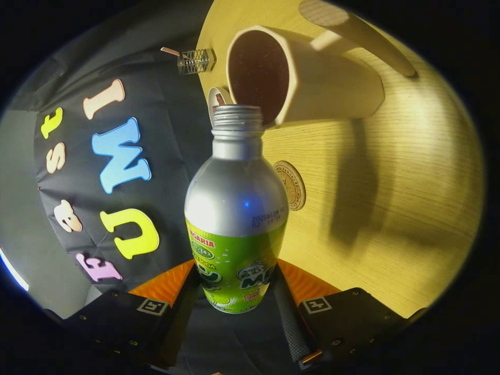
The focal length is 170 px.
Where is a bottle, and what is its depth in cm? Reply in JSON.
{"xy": [236, 209], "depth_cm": 7.8}
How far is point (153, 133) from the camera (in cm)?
65.1
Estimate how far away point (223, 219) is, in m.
0.079
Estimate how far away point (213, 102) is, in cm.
47.8
